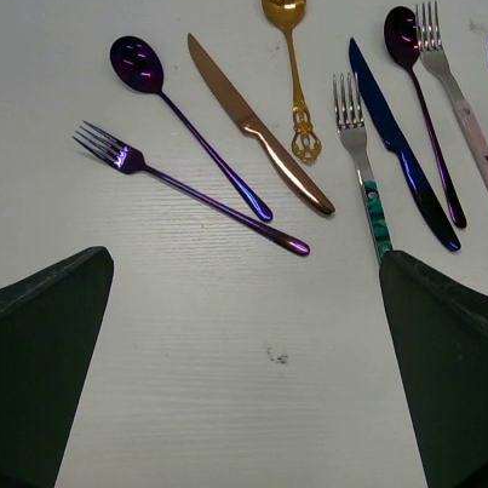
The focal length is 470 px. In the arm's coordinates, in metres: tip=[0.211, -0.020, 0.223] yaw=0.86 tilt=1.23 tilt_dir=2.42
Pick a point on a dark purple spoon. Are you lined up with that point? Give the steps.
Dark purple spoon: at (426, 113)
Spot straight below the gripper: (250, 328)
Error right in the picture ≈ 0.153 m
Error up in the picture ≈ 0.184 m
Picture right, in the arm's axes = (cos(yaw), sin(yaw)) = (cos(0.86), sin(0.86)) = (0.652, 0.758)
Picture up, in the arm's axes = (-sin(yaw), cos(yaw)) = (-0.758, 0.652)
Move = error right · picture right + error up · picture up = 0.153 · (0.652, 0.758) + 0.184 · (-0.758, 0.652) = (-0.040, 0.236) m
New position = tip + move = (0.211, -0.020) + (-0.040, 0.236) = (0.171, 0.216) m
Length of the move = √((-0.040)² + 0.236²) = 0.239 m
Lined up (within 0.02 m)? 0.239 ≥ 0.02, so no
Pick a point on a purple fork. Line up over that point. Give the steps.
Purple fork: at (190, 188)
Spot straight below the gripper: (250, 328)
Error right in the picture ≈ -0.050 m
Error up in the picture ≈ 0.112 m
Picture right, in the arm's axes = (cos(yaw), sin(yaw)) = (cos(0.86), sin(0.86)) = (0.652, 0.758)
Picture up, in the arm's axes = (-sin(yaw), cos(yaw)) = (-0.758, 0.652)
Move = error right · picture right + error up · picture up = -0.050 · (0.652, 0.758) + 0.112 · (-0.758, 0.652) = (-0.117, 0.035) m
New position = tip + move = (0.211, -0.020) + (-0.117, 0.035) = (0.094, 0.015) m
Length of the move = √((-0.117)² + 0.035²) = 0.122 m
Lined up before the move (within 0.02 m)? 0.122 ≥ 0.02, so no
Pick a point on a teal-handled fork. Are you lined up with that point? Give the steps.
Teal-handled fork: at (362, 167)
Spot straight below the gripper: (250, 328)
Error right in the picture ≈ 0.093 m
Error up in the picture ≈ 0.131 m
Picture right, in the arm's axes = (cos(yaw), sin(yaw)) = (cos(0.86), sin(0.86)) = (0.652, 0.758)
Picture up, in the arm's axes = (-sin(yaw), cos(yaw)) = (-0.758, 0.652)
Move = error right · picture right + error up · picture up = 0.093 · (0.652, 0.758) + 0.131 · (-0.758, 0.652) = (-0.039, 0.156) m
New position = tip + move = (0.211, -0.020) + (-0.039, 0.156) = (0.172, 0.136) m
Length of the move = √((-0.039)² + 0.156²) = 0.161 m
Lined up (within 0.02 m)? 0.161 ≥ 0.02, so no
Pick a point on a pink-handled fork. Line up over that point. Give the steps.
Pink-handled fork: at (466, 124)
Spot straight below the gripper: (250, 328)
Error right in the picture ≈ 0.186 m
Error up in the picture ≈ 0.170 m
Picture right, in the arm's axes = (cos(yaw), sin(yaw)) = (cos(0.86), sin(0.86)) = (0.652, 0.758)
Picture up, in the arm's axes = (-sin(yaw), cos(yaw)) = (-0.758, 0.652)
Move = error right · picture right + error up · picture up = 0.186 · (0.652, 0.758) + 0.170 · (-0.758, 0.652) = (-0.008, 0.252) m
New position = tip + move = (0.211, -0.020) + (-0.008, 0.252) = (0.203, 0.232) m
Length of the move = √((-0.008)² + 0.252²) = 0.252 m
Lined up before the move (within 0.02 m)? 0.252 ≥ 0.02, so no
